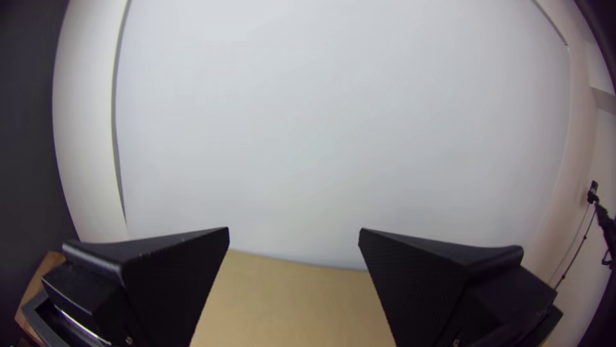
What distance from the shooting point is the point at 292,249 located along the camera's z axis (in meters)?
0.62

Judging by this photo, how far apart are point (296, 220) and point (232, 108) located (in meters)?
0.33

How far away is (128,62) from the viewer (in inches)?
17.83

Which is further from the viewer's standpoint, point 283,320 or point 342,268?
point 342,268

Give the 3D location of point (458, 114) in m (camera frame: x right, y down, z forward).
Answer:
(0.435, -0.163, 0.451)

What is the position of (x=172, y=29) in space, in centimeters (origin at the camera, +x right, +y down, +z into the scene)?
(-31.3, -38.1, 41.5)

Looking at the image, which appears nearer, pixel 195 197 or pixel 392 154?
pixel 392 154

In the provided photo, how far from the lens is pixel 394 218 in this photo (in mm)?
569

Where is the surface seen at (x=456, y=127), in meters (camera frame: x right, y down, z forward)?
(0.433, -0.130, 0.464)

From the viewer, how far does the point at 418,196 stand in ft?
1.78

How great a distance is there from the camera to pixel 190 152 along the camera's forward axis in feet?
1.76

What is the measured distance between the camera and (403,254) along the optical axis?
0.224ft

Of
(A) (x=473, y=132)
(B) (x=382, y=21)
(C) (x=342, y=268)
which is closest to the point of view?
(B) (x=382, y=21)

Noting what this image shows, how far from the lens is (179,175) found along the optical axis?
0.56m

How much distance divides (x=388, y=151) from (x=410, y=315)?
19.46 inches

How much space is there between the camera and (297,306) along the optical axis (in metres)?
0.47

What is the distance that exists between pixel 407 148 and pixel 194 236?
0.54 meters

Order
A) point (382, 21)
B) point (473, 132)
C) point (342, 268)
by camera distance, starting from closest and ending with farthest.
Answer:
point (382, 21) < point (473, 132) < point (342, 268)

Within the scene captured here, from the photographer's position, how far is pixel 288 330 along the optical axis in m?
0.40

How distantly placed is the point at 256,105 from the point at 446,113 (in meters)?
0.47

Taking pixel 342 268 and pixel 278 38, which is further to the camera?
pixel 342 268

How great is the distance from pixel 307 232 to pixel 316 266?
0.12 metres

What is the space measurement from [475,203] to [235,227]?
0.76m
